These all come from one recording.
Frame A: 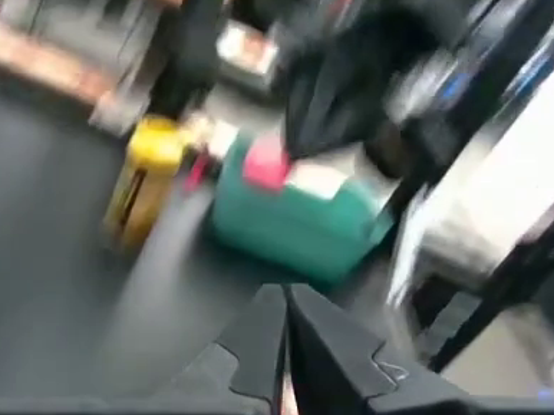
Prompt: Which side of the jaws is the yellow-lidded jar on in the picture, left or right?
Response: left

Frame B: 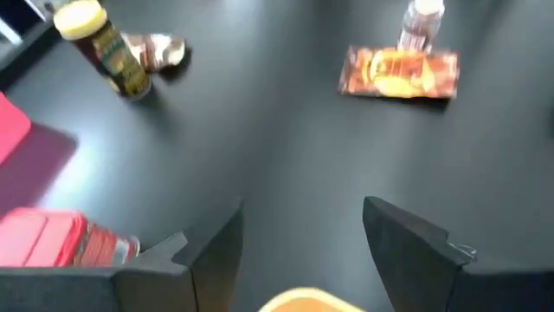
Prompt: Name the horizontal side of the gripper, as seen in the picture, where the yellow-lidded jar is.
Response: left

